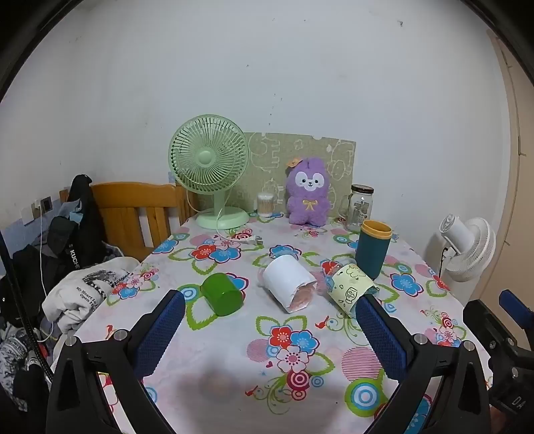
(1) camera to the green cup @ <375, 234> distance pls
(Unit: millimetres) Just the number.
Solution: 346
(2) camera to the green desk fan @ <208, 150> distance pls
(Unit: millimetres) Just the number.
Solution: 466
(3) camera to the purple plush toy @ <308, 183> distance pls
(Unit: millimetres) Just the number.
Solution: 616
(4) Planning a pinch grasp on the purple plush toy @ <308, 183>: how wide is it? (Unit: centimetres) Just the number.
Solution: 12.5
